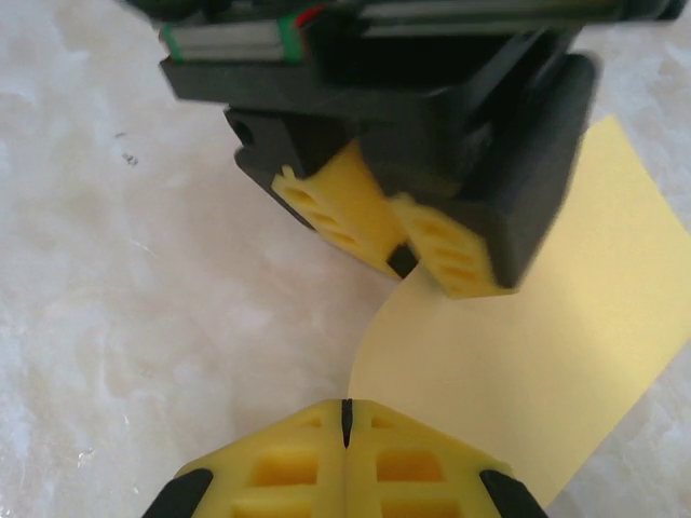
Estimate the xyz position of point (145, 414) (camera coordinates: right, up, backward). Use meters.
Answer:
(-0.060, -0.045, -0.126)

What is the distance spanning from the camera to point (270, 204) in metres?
0.156

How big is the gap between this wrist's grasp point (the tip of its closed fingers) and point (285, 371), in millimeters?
52

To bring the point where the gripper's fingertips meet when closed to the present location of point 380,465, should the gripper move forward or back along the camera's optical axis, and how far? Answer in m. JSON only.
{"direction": "back", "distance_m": 0.023}

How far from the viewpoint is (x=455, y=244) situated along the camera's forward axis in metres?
0.087

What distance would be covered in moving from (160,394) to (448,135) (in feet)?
0.378

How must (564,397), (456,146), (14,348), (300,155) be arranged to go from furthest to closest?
1. (564,397)
2. (14,348)
3. (300,155)
4. (456,146)

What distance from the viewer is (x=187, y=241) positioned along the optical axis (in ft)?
0.473

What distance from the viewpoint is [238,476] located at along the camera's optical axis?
0.205ft

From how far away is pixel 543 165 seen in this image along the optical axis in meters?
0.075

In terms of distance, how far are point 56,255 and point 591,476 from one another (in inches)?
8.10

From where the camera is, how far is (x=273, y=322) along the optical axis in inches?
5.70

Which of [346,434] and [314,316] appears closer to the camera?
[346,434]

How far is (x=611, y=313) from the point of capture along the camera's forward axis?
175mm

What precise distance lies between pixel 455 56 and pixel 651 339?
0.583 feet

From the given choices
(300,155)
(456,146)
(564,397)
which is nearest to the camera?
(456,146)

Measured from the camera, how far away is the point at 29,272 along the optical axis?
0.128m

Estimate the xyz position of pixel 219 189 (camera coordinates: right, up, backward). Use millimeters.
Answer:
(-45, 27, -152)

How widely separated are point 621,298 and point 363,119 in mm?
164

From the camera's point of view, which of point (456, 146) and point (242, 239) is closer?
point (456, 146)

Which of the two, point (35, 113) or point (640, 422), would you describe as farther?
point (640, 422)

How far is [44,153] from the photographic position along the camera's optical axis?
0.139m

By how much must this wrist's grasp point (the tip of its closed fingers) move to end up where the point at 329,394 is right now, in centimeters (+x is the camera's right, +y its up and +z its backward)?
(-0.6, -0.9, -5.0)

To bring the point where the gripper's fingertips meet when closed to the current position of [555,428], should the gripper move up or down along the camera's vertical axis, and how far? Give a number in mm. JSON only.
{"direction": "down", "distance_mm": 26}

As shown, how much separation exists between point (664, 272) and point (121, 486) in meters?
0.227

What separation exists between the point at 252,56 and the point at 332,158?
35 millimetres

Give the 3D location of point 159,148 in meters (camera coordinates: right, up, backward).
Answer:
(-0.066, 0.041, -0.150)
